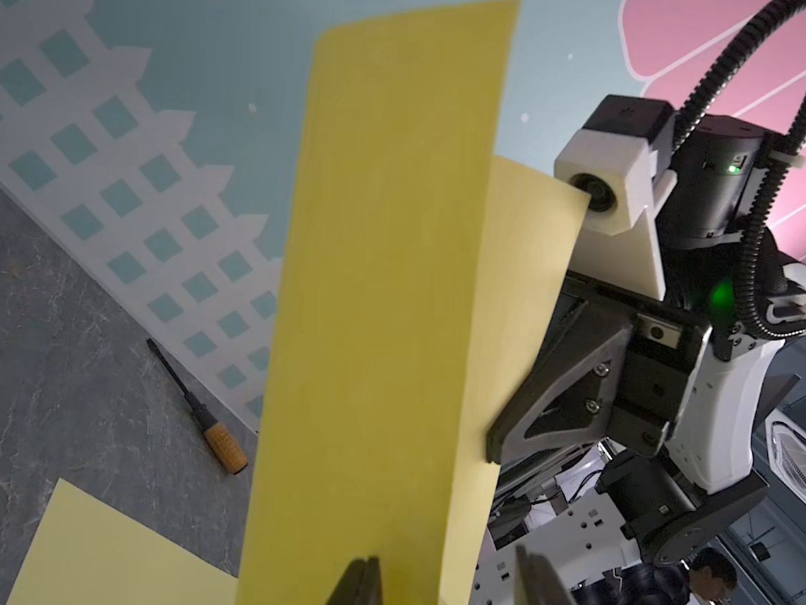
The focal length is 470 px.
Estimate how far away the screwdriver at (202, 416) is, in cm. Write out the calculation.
True span ≈ 16.2 cm
Endpoints: (147, 339), (241, 470)
Apparent span = √((241 − 147)² + (470 − 339)²) = 161 px
Depth = focal length × true span / apparent span = 470 × 16.2 / 161 = 47.3 cm
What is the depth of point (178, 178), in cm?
51.7
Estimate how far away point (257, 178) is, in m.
0.54
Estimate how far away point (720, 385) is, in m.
0.36
